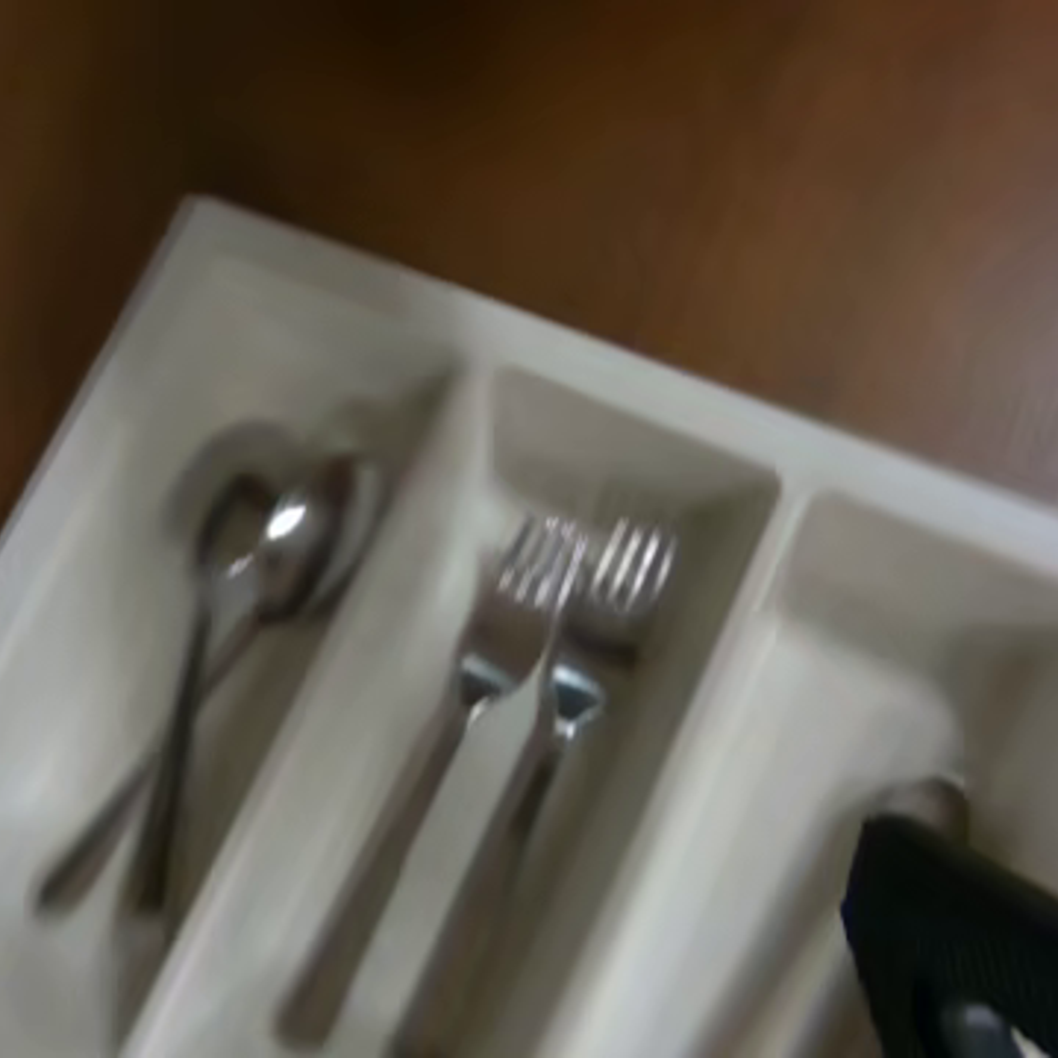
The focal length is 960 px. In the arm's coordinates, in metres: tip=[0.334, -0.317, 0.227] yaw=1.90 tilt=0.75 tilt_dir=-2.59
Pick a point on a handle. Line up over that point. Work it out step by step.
Handle: pixel (312, 1009)
Where the gripper would land: (539, 822)
Error right in the image ~ -0.074 m
Error up in the image ~ -0.060 m
Image right, in the arm's axes = (cos(yaw), sin(yaw)) = (cos(1.90), sin(1.90)) = (-0.323, 0.946)
Image up, in the arm's axes = (-sin(yaw), cos(yaw)) = (-0.946, -0.323)
Move = error right * image right + error up * image up = -0.074 * (-0.323, 0.946) + (-0.060) * (-0.946, -0.323) = (0.081, -0.051) m
New position = tip + move = (0.334, -0.317) + (0.081, -0.051) = (0.415, -0.368) m
Distance to move = sqrt(0.081**2 + (-0.051)**2) = 0.096 m
Lined up already (within 0.02 m)? 0.096 >= 0.02, so no
